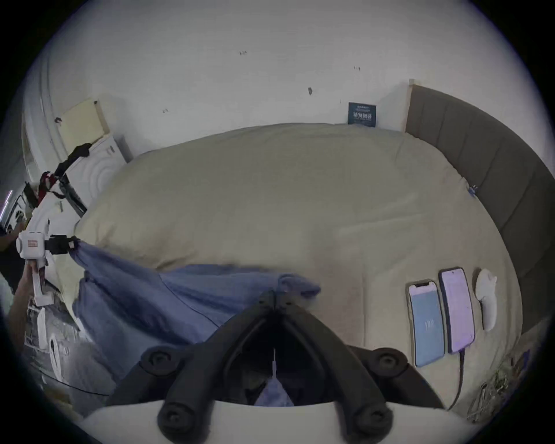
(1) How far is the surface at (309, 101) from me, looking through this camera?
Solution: 75 cm
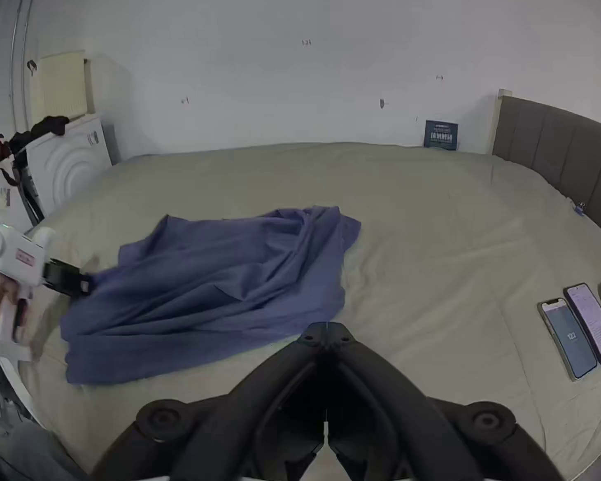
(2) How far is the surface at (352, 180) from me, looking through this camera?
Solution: 59 cm
